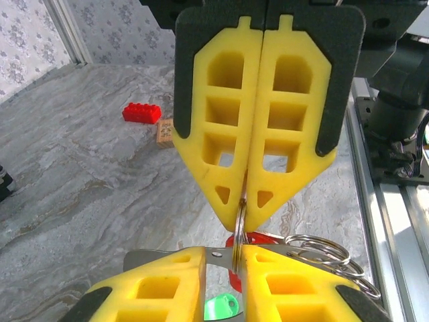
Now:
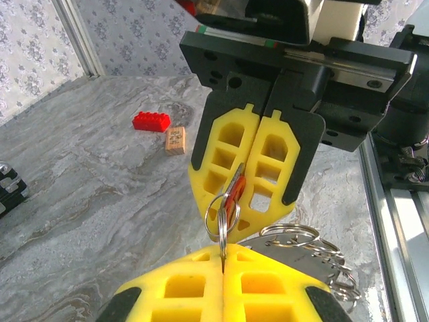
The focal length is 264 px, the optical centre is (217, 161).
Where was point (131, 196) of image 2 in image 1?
[121, 190]
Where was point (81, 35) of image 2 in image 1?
[66, 20]
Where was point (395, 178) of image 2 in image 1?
[385, 173]
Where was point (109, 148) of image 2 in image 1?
[98, 140]
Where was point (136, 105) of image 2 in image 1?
[126, 96]
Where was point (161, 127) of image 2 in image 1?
[152, 119]
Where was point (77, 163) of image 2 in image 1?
[65, 155]
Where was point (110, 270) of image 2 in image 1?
[101, 265]
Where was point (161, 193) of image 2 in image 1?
[153, 187]
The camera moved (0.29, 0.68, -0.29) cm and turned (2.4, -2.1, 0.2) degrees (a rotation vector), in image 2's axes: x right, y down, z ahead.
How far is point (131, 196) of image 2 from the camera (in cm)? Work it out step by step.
In image 1: (121, 190)
Lens distortion: small
Without the rotation = (121, 190) rotated by (-2.4, 2.1, -0.2) degrees = (131, 201)
Disparity in y = 201 - 196 = 5 px, too small to triangulate
Depth ≈ 37.0 cm
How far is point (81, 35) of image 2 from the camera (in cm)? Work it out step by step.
In image 1: (66, 20)
Lens distortion: small
Without the rotation = (66, 20) rotated by (-2.4, 2.1, -0.2) degrees = (81, 37)
Disparity in y = 37 - 35 = 2 px, too small to triangulate
Depth ≈ 75.2 cm
